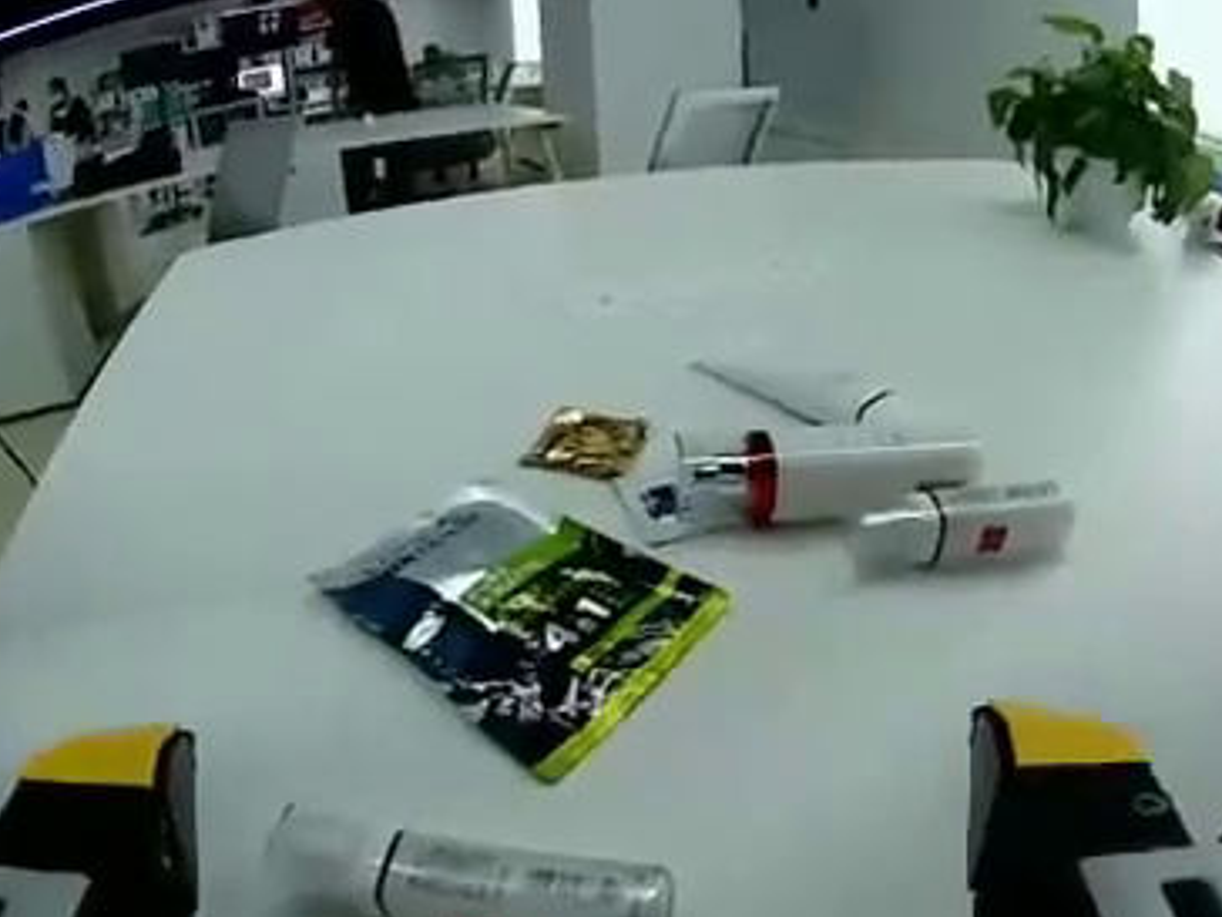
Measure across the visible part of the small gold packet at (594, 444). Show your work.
Physical size ≈ 6.4 cm
Opposite edges: (538, 436), (641, 452)
Apparent size = √((641 − 538)² + (452 − 436)²) = 104 px
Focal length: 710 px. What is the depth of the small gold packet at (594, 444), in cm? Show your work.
Depth = focal length × physical size ÷ apparent size = 710 × 6.4 ÷ 104 = 43.7 cm
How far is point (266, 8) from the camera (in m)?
4.223
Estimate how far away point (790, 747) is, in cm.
23.1
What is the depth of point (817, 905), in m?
0.172
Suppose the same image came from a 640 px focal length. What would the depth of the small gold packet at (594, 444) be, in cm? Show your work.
Depth = focal length × physical size ÷ apparent size = 640 × 6.4 ÷ 104 = 39.4 cm
